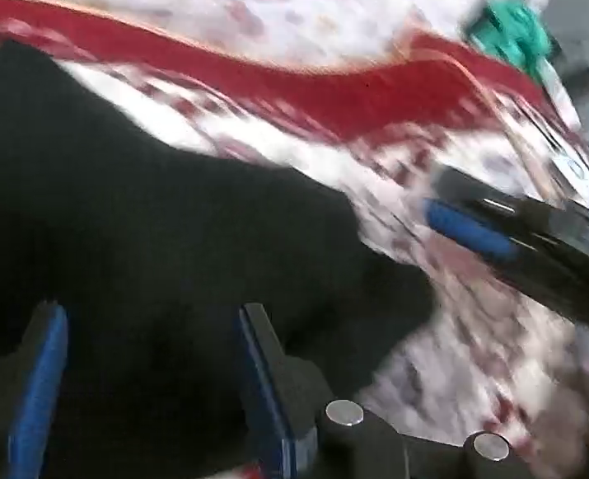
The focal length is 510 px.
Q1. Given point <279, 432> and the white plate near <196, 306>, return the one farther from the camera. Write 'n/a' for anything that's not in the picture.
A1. n/a

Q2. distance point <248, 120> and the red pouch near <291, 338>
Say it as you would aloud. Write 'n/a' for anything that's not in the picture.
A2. n/a

